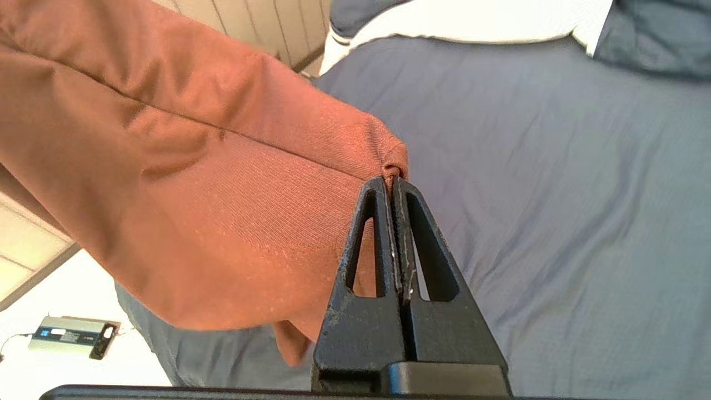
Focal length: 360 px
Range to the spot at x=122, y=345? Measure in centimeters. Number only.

111.9

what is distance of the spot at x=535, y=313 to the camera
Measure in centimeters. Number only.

44.9

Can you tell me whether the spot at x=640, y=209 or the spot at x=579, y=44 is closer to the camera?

spot at x=640, y=209

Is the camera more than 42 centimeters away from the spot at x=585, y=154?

yes

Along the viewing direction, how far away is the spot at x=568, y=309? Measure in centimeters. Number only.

44.7

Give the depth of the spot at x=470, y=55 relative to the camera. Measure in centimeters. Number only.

71.1

